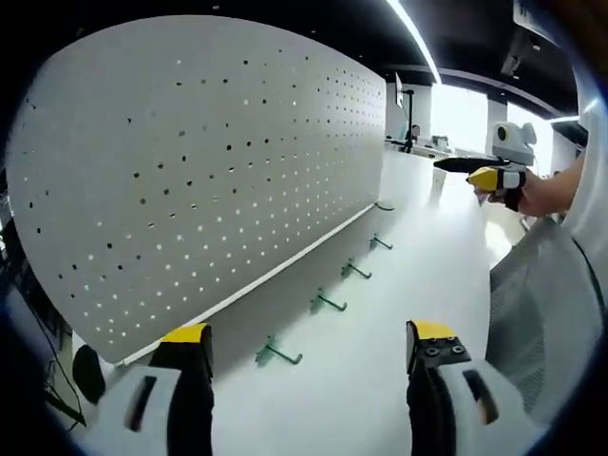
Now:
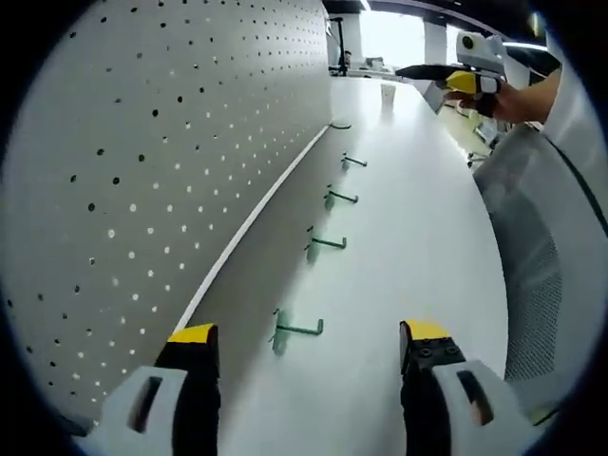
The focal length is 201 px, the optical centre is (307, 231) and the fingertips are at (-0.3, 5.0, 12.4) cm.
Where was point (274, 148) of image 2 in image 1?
[315, 217]
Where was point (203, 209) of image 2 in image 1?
[231, 256]
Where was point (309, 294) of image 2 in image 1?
[301, 334]
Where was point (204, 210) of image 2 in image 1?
[231, 257]
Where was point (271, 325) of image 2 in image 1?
[262, 344]
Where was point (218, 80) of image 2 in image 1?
[281, 137]
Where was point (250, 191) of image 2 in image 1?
[275, 252]
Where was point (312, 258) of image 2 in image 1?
[314, 310]
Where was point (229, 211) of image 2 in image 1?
[252, 263]
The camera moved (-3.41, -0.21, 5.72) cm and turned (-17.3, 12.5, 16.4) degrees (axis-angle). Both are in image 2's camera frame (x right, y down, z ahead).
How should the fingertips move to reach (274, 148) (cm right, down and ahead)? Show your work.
In image 1: (315, 217)
Lens distortion: too large to triangulate
Estimated depth ~ 27.2 cm
Right of the camera ~ -4.8 cm
Down from the camera ~ -12.1 cm
From the fingertips = (right, down, depth) - fingertips = (-4.8, -12.1, 27.2) - (-0.3, 5.0, 12.4) = (-4.5, -17.1, 14.8) cm
Between the fingers? no
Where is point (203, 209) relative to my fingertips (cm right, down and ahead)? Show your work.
In image 1: (231, 256)
Lens distortion: too large to triangulate
Estimated depth ~ 17.9 cm
Right of the camera ~ -10.2 cm
Down from the camera ~ -2.2 cm
From the fingertips = (right, down, depth) - fingertips = (-10.2, -2.2, 17.9) - (-0.3, 5.0, 12.4) = (-9.9, -7.2, 5.5) cm
Between the fingers? no
